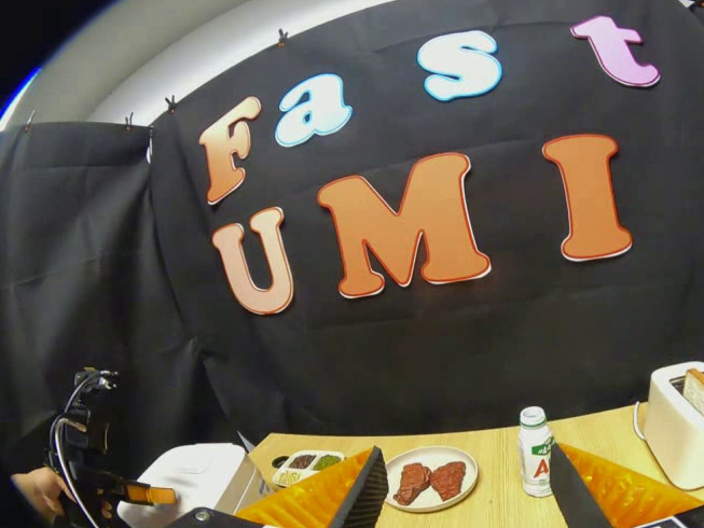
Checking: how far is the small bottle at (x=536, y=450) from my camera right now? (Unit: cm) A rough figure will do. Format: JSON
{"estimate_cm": 37}
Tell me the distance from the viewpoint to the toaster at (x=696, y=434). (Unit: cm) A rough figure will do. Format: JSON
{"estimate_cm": 20}
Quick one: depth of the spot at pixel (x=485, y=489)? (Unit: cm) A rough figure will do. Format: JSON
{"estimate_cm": 44}
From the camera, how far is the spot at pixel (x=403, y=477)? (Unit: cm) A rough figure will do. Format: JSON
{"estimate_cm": 54}
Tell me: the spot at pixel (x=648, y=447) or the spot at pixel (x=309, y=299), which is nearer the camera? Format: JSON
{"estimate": "spot at pixel (x=648, y=447)"}
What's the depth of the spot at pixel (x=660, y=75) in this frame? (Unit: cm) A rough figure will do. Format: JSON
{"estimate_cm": 48}
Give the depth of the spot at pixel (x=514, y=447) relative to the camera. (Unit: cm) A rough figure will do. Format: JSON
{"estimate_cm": 54}
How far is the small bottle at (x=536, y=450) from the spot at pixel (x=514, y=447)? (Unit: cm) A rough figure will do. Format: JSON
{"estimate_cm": 21}
